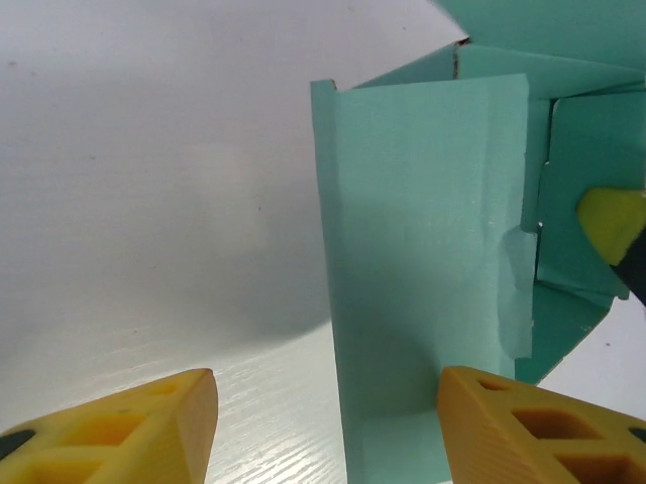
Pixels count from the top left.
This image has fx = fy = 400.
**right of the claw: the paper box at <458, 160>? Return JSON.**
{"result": true}

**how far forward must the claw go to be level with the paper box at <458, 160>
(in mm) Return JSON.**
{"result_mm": 14}

